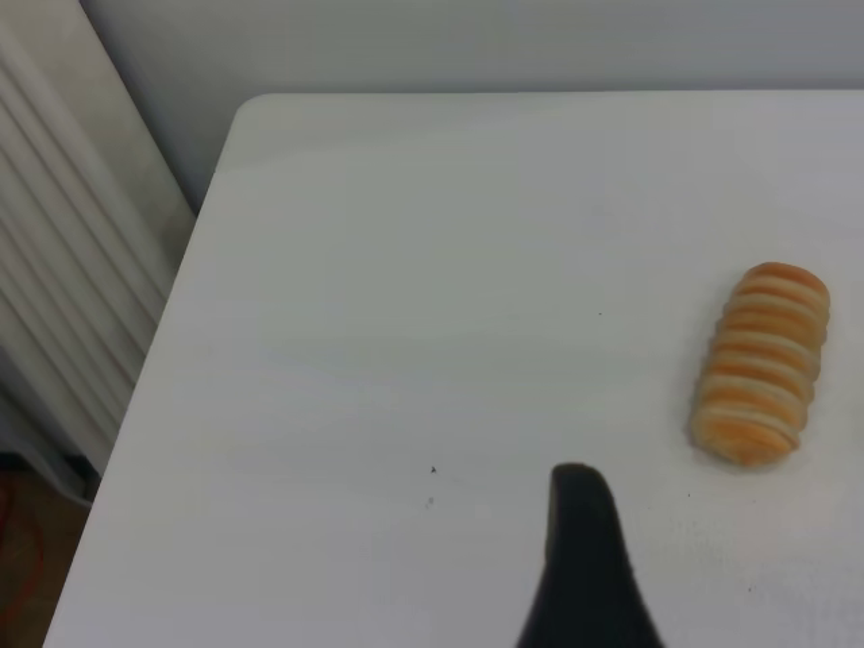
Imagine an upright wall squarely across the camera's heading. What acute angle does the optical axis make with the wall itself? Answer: Around 37 deg
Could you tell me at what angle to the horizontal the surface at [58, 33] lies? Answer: Around 87 deg
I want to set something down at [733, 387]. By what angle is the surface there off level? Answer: Around 19 deg
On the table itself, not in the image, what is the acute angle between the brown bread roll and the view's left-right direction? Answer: Around 64 deg
